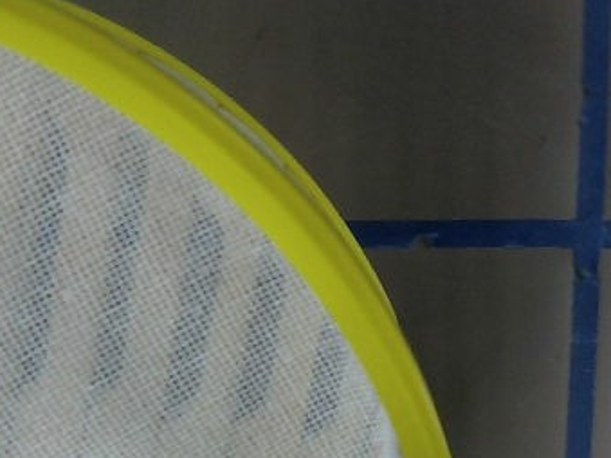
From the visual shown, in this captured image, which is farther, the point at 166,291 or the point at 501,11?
the point at 501,11

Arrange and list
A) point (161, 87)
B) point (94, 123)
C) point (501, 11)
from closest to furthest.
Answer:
point (161, 87)
point (94, 123)
point (501, 11)

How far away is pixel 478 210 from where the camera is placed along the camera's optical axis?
11.48 inches

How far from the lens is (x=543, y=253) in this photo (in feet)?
0.96

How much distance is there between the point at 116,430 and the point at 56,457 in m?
0.01

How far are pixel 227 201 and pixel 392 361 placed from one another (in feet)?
0.15

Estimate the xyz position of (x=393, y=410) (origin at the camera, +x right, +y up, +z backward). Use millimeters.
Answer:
(14, -29, -134)

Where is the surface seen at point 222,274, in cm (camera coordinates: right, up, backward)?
(-1.6, -0.9, -16.3)

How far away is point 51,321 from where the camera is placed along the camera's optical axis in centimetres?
16.9

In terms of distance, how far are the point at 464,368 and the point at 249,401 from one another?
149mm

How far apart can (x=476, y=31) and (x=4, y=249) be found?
0.18 meters

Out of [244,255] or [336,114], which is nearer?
[244,255]

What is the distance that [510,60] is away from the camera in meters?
0.28

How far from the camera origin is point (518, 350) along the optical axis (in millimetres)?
298

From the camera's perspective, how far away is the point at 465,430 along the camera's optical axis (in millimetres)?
302

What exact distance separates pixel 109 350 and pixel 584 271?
185 mm

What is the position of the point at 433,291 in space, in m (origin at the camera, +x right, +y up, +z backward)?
(0.045, -0.022, -0.295)

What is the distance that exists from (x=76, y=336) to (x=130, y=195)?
31 mm

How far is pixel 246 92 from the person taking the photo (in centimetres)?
28.5

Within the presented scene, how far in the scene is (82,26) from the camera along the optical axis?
0.415ft

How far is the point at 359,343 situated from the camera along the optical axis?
134 mm

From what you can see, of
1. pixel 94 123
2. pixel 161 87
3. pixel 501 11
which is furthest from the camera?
pixel 501 11

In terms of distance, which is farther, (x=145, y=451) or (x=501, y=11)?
(x=501, y=11)
